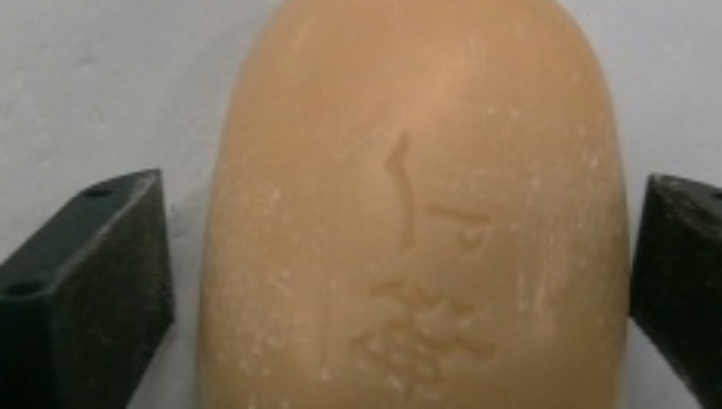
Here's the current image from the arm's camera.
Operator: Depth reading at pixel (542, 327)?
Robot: around 80 millimeters
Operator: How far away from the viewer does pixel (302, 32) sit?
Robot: around 90 millimeters
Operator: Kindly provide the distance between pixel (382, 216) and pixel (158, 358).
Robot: around 45 millimeters
